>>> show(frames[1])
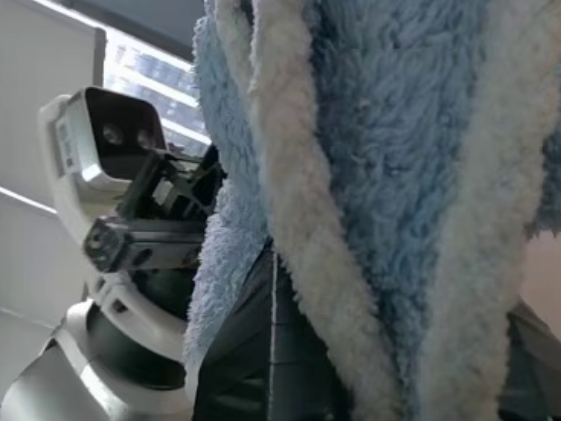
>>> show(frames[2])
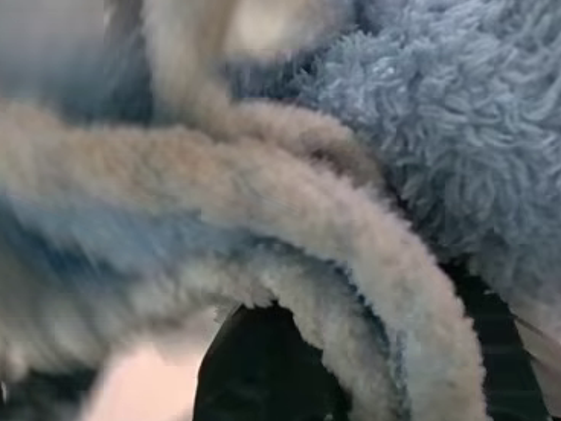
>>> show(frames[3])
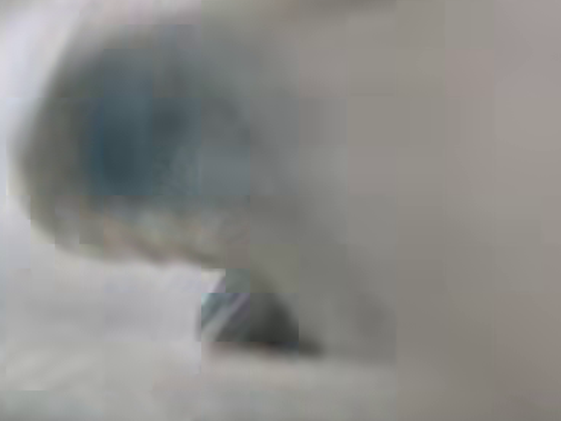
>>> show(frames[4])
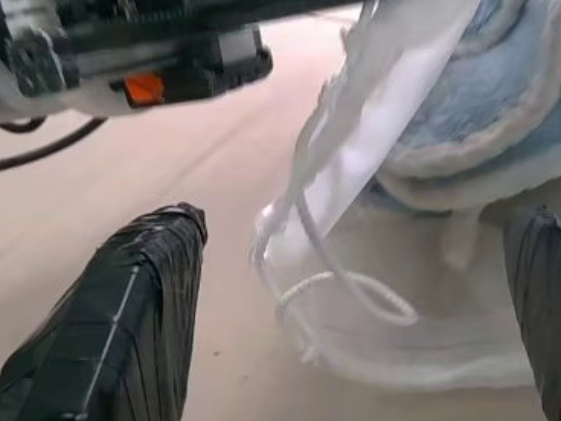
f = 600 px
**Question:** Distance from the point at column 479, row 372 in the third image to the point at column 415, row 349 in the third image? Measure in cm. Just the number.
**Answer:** 1.1

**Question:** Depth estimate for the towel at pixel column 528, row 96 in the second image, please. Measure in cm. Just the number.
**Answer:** 6.7

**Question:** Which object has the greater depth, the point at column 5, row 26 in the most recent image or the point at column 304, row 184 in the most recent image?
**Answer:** point at column 5, row 26 in the most recent image

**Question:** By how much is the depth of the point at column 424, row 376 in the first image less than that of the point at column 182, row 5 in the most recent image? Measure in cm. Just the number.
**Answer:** 7.3

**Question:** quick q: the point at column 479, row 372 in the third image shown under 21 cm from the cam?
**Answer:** Yes.

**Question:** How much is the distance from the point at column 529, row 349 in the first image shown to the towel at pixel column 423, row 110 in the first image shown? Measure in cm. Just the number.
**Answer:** 2.6

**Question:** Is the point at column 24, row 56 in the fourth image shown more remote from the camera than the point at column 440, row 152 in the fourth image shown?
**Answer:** No.

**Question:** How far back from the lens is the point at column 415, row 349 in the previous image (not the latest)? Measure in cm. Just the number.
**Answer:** 10.8

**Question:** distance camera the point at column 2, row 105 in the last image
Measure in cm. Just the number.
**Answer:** 17.7

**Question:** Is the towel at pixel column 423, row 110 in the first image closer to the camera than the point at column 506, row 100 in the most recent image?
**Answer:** Yes.

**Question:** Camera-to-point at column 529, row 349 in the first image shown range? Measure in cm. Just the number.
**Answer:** 6.0

